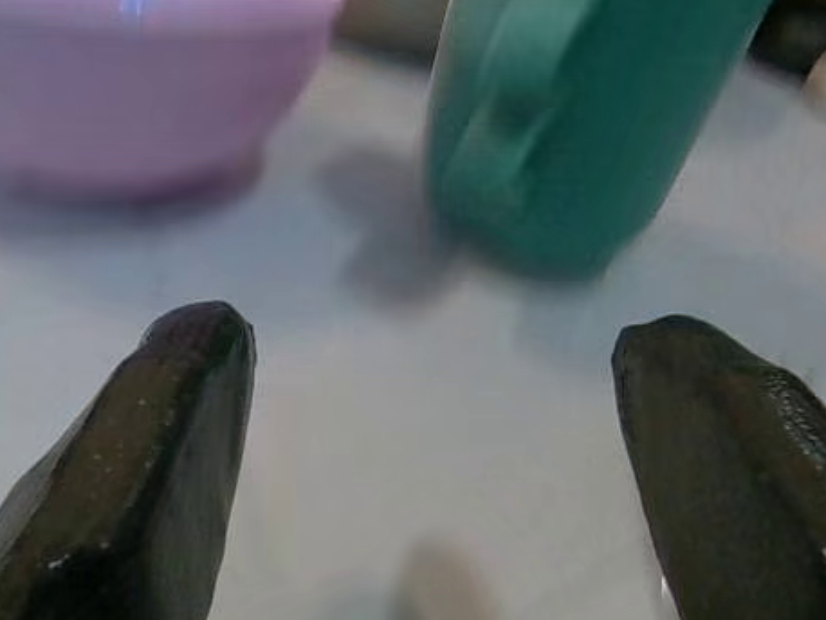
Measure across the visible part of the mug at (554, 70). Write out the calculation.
Real span ≈ 7.1 cm
Edge pixels: (445, 17), (695, 139)
Apparent span = √((695 - 445)² + (139 - 17)²) = 278 px
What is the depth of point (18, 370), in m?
0.15
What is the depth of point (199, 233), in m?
0.20
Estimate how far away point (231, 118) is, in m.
0.18
